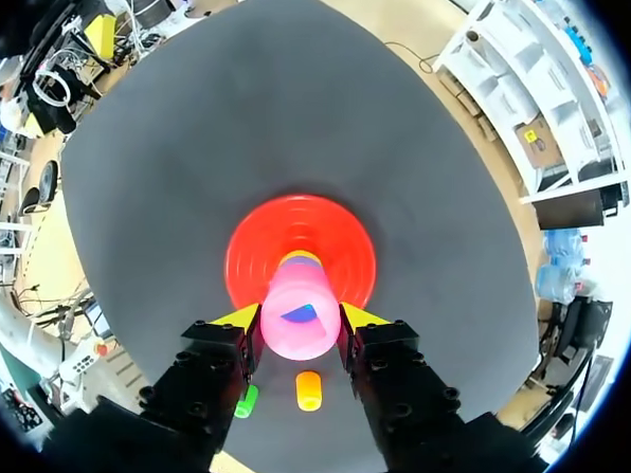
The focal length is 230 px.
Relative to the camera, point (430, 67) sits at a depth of 100.2 centimeters.
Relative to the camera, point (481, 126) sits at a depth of 99.4 centimeters.
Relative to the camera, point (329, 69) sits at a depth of 26.2 centimeters.
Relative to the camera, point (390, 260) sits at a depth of 26.2 centimeters.
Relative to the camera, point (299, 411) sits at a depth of 25.3 centimeters.
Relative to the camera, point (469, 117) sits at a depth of 100.4 centimeters.
